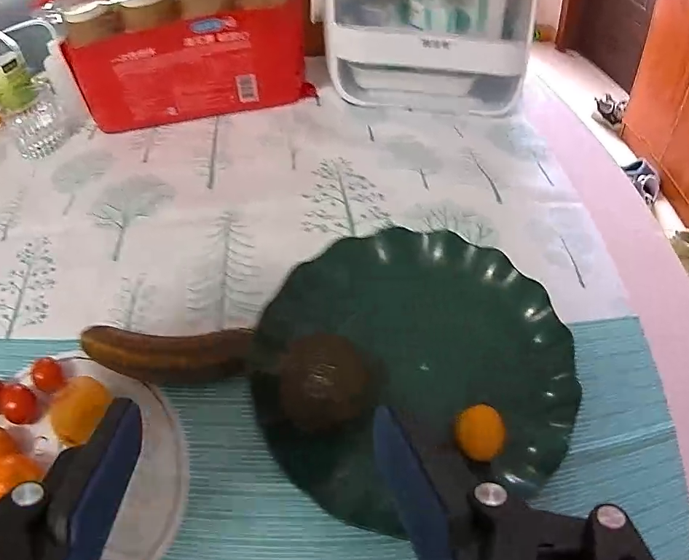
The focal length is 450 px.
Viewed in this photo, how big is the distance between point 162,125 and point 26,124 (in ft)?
0.644

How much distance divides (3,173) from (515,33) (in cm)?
69.8

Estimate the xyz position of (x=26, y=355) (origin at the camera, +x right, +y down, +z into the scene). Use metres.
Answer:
(-0.272, 0.066, 0.310)

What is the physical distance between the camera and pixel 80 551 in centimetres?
5.7

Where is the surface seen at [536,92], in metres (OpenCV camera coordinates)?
(0.310, -0.285, 0.604)

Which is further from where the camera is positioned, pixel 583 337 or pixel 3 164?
pixel 3 164

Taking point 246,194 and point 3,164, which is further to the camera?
point 3,164

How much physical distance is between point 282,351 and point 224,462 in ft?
0.288

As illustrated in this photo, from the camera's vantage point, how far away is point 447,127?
1.708ft

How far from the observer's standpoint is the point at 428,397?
302 millimetres

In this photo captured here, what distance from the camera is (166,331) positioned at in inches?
13.17

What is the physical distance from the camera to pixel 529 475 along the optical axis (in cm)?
25.4

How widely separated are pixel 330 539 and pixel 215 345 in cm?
15.2

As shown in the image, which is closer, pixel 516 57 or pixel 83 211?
pixel 83 211

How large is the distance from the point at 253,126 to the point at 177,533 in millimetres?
449

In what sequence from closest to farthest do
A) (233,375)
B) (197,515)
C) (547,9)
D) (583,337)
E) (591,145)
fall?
(197,515) < (233,375) < (583,337) < (591,145) < (547,9)

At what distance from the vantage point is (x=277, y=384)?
11.30 inches

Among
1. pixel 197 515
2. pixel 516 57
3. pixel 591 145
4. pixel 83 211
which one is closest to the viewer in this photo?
pixel 197 515

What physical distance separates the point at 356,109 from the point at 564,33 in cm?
299.9

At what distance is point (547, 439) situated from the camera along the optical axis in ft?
0.883

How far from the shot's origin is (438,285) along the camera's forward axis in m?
0.357

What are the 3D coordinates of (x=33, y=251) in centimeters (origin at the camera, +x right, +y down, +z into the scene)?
(-32.3, -3.2, 38.3)

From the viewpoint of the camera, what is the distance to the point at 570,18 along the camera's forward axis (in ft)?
8.099
